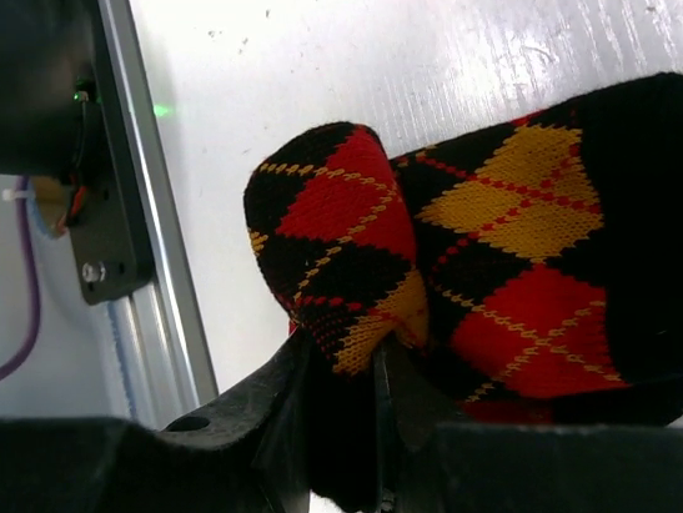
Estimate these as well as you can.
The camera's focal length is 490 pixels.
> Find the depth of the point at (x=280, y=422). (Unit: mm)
Close to 75 millimeters.
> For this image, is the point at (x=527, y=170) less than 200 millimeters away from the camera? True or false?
True.
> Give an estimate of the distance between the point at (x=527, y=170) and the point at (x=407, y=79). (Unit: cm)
Around 5.3 centimeters, point to point.
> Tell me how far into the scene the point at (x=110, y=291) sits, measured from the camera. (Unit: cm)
The camera is 26.7 centimeters from the point at (x=110, y=291).
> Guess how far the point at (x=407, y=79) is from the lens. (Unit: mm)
150 millimeters or so.
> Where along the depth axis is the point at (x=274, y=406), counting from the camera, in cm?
Looks like 8.2 centimeters.
